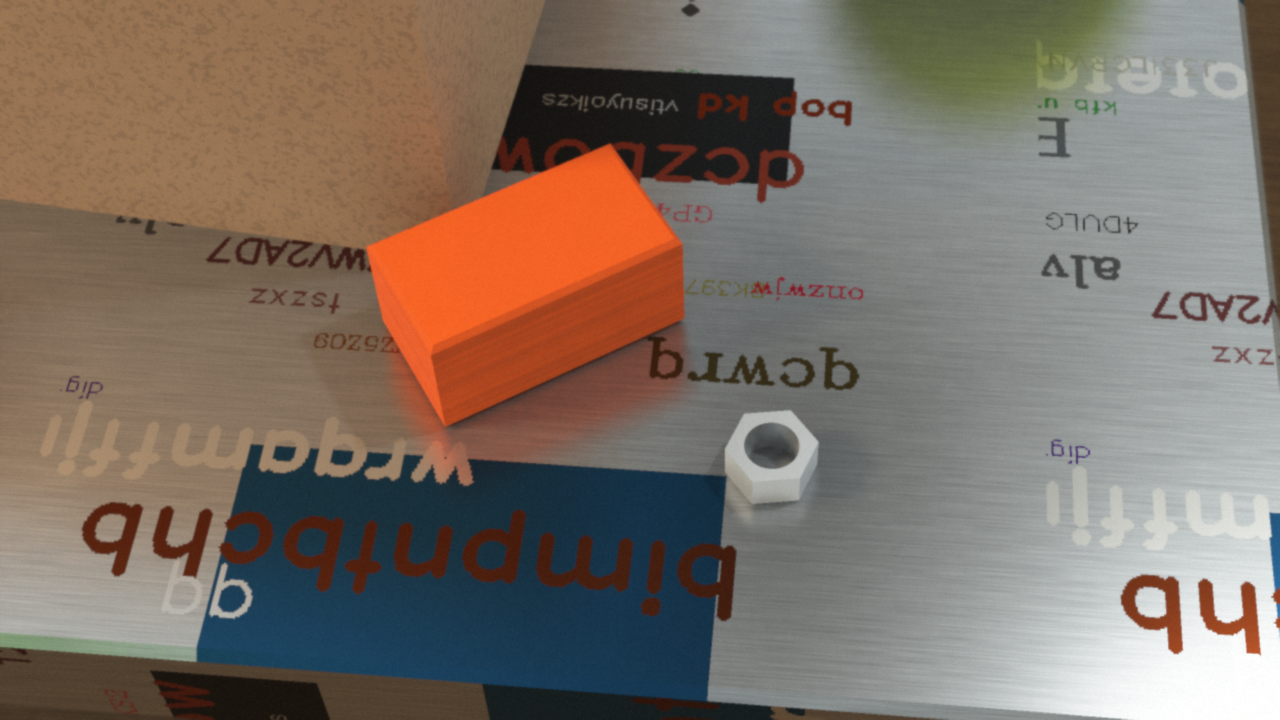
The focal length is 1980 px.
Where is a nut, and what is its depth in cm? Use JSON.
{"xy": [775, 435], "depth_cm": 39.5}
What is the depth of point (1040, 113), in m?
0.45
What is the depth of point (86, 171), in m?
0.43
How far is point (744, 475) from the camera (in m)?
0.39
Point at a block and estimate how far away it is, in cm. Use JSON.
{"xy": [528, 282], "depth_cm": 39.0}
